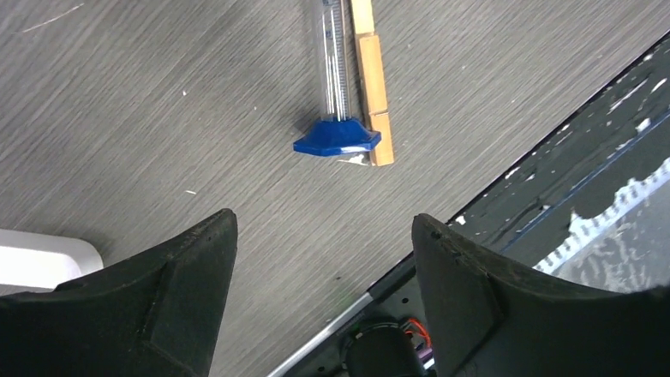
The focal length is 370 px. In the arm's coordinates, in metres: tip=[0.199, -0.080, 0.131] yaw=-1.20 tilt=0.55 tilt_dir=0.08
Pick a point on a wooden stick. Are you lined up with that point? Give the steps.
Wooden stick: pixel (358, 3)
Where the gripper would land: (300, 154)
Error right in the image ~ 0.041 m
Error up in the image ~ 0.090 m
Image right, in the arm's axes = (cos(yaw), sin(yaw)) = (cos(-1.20), sin(-1.20)) = (0.362, -0.932)
Image up, in the arm's axes = (-sin(yaw), cos(yaw)) = (0.932, 0.362)
Move = error right * image right + error up * image up = 0.041 * (0.362, -0.932) + 0.090 * (0.932, 0.362) = (0.099, -0.006) m
Target = tip + move = (0.199, -0.080) + (0.099, -0.006) = (0.298, -0.086) m
Distance to move = sqrt(0.099**2 + (-0.006)**2) = 0.099 m
Lined up (within 0.02 m)? 0.099 >= 0.02, so no
